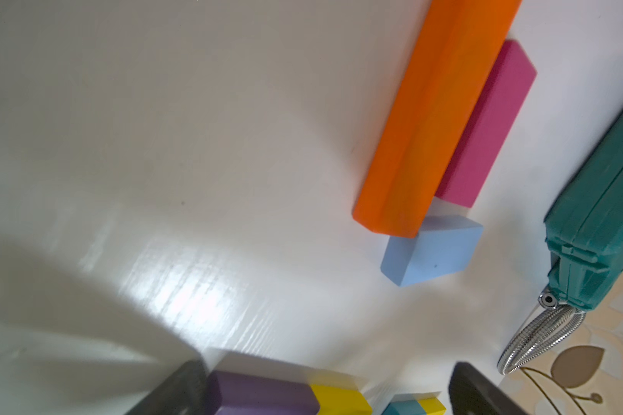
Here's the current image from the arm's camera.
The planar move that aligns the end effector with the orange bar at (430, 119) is 1 inch to the right and 3 inches up.
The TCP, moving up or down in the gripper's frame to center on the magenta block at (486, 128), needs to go 3 inches up.
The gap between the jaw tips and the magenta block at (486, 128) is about 4 inches.
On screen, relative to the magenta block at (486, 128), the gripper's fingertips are lower.
